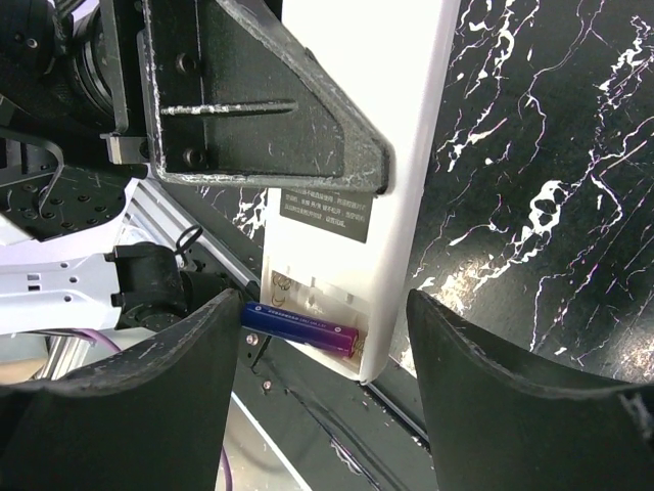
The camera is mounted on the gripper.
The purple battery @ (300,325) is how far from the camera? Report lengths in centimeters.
13.8 cm

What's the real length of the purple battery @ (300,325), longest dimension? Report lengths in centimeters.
4.5 cm

